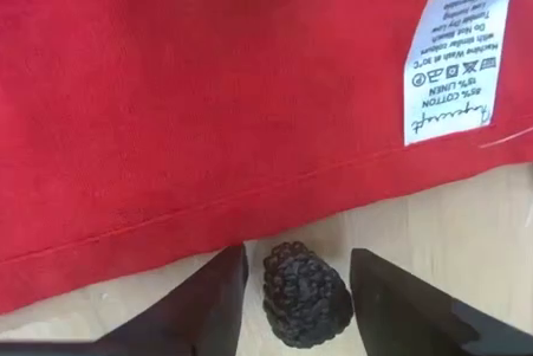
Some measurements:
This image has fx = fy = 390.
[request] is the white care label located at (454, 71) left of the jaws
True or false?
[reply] False
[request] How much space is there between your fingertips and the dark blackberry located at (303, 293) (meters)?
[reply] 0.014 meters
